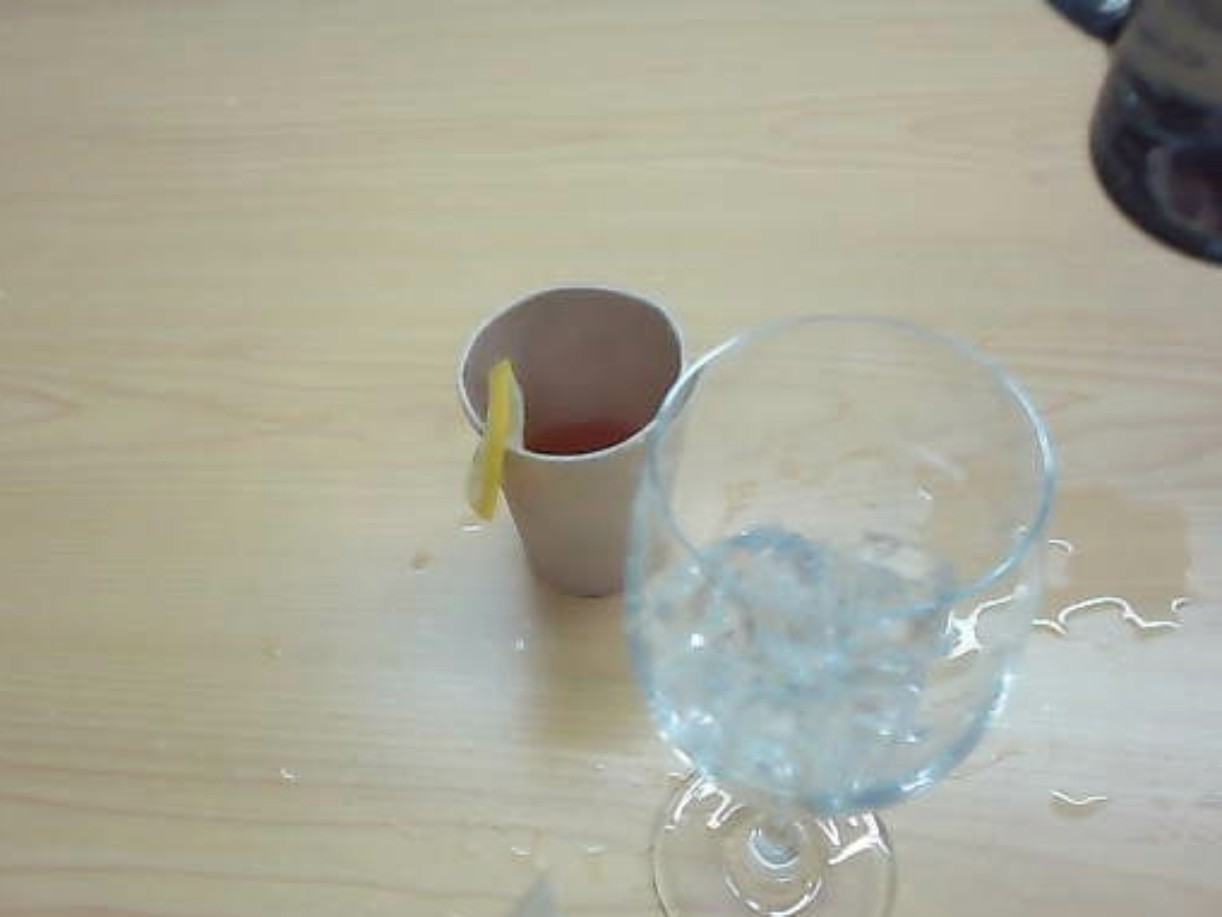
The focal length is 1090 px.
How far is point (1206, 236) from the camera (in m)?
0.149
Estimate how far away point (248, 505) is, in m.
0.449
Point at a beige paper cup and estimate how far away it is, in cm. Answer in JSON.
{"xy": [596, 358], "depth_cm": 38.1}
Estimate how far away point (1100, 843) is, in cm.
33.7
